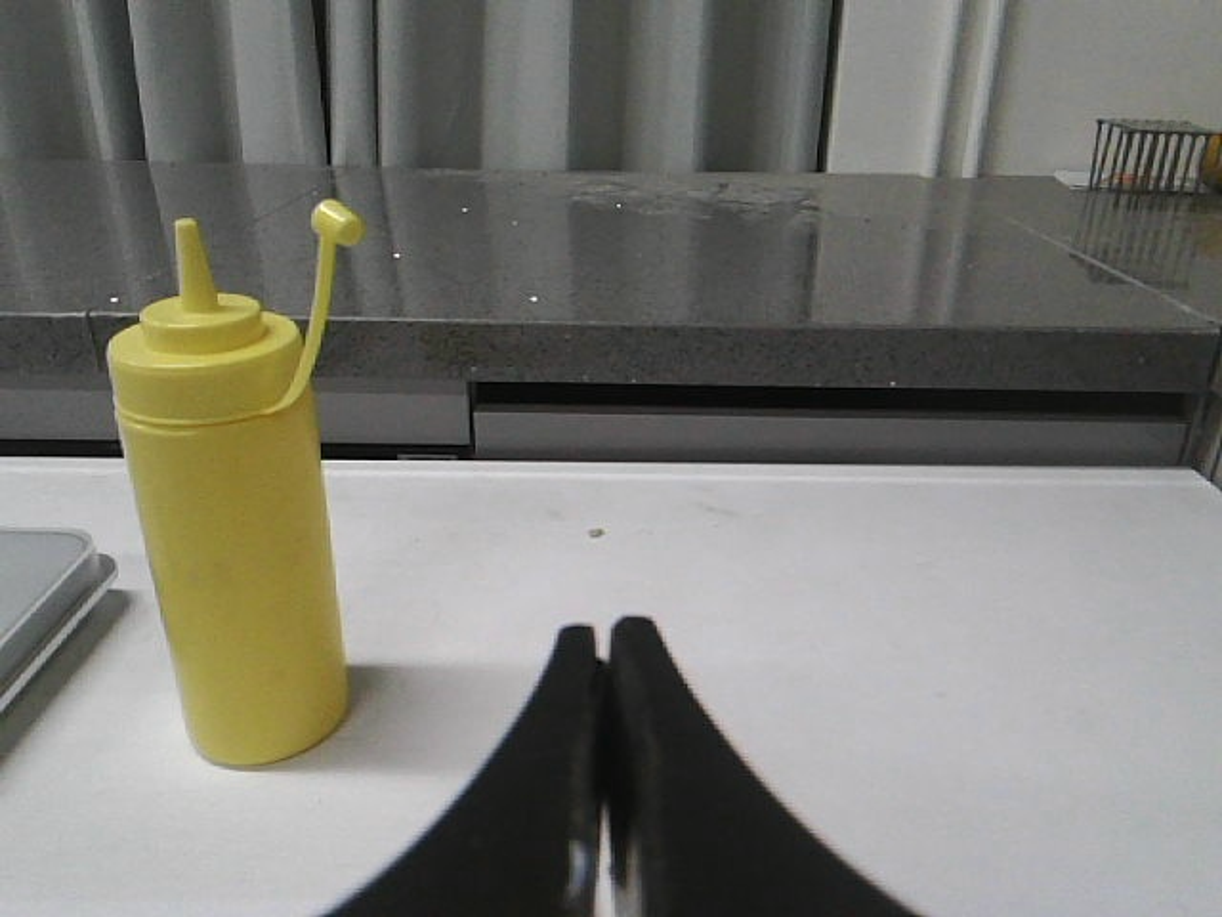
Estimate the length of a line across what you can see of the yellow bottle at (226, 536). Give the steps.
True span ≈ 17.6 cm
Edge pixels: (219, 762), (234, 295)
Span in pixels = √((234 − 219)² + (762 − 295)²) = 467 px
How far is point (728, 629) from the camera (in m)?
0.45
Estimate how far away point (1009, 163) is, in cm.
116.9
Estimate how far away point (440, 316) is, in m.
0.58
